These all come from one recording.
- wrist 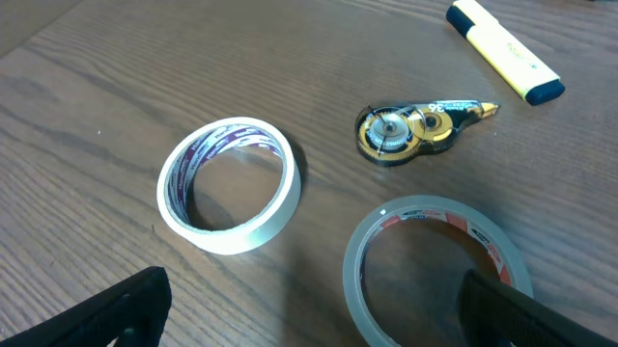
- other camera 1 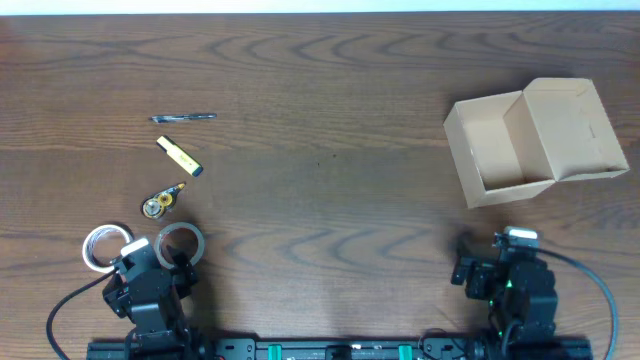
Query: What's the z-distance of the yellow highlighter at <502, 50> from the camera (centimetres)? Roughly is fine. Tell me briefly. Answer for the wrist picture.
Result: Relative to the camera, the yellow highlighter at <502, 50> sits at a depth of 23 cm.
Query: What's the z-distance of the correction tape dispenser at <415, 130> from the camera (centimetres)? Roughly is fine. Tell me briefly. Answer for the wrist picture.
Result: The camera is separated from the correction tape dispenser at <415, 130> by 21 cm.
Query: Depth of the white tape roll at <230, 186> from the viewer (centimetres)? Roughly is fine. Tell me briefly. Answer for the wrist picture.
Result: The white tape roll at <230, 186> appears at a camera distance of 22 cm.
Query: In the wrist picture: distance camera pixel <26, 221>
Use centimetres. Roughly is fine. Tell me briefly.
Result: Seen from the camera, pixel <26, 221> lies at a depth of 23 cm.
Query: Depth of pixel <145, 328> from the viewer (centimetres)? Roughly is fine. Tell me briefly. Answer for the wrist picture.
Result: The camera sees pixel <145, 328> at a depth of 8 cm.
